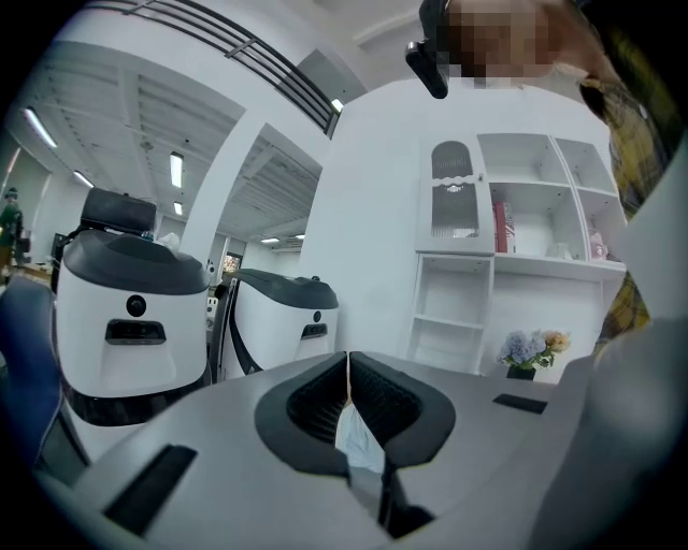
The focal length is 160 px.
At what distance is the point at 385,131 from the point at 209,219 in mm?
1656

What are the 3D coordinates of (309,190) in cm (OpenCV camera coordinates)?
(-60.4, -145.8, 261.7)

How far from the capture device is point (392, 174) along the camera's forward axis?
1.071 m

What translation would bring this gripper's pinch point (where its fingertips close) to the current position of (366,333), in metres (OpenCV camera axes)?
(0.129, 0.314, 0.847)

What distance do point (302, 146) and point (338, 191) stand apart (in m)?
0.672

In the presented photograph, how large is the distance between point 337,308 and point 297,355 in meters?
0.326

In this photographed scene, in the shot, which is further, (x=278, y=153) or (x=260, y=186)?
(x=260, y=186)

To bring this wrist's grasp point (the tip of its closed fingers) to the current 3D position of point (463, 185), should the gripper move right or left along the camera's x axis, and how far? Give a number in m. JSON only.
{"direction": "right", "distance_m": 0.488}

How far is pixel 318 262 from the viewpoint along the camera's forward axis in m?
1.356

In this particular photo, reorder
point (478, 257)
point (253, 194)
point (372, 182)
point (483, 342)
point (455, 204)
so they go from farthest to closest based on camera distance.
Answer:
point (253, 194) > point (372, 182) > point (455, 204) > point (478, 257) > point (483, 342)

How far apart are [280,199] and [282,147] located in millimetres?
1771

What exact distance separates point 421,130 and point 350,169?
70.6cm

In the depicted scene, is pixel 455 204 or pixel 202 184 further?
pixel 202 184

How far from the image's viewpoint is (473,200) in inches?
19.75

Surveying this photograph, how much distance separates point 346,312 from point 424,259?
63.8 cm

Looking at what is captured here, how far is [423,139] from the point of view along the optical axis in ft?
2.213

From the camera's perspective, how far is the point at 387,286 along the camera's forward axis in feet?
3.097

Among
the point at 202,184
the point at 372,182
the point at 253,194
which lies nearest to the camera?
the point at 202,184

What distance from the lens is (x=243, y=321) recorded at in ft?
1.949

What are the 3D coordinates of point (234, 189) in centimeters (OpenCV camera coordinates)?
(-195.8, -152.4, 240.8)

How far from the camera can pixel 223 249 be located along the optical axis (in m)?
5.577

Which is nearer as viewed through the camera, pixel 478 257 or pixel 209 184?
pixel 478 257

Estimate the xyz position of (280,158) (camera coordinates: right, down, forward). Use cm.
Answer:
(-86.7, -157.8, 185.4)

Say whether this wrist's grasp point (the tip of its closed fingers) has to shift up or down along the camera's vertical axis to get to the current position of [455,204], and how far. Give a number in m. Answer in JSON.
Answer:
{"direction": "up", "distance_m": 0.333}

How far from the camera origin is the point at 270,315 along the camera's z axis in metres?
0.578

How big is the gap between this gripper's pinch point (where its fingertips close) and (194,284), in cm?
53.9

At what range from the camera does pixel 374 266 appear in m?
1.025
